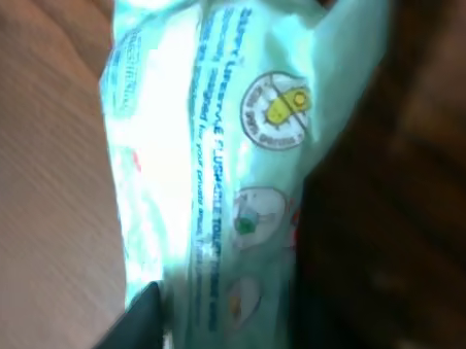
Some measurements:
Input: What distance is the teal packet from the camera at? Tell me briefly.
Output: It's 0.062 metres away.
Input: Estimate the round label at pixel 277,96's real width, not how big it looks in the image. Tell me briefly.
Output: It measures about 0.012 metres.
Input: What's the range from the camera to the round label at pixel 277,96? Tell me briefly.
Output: Roughly 0.062 metres from the viewpoint.
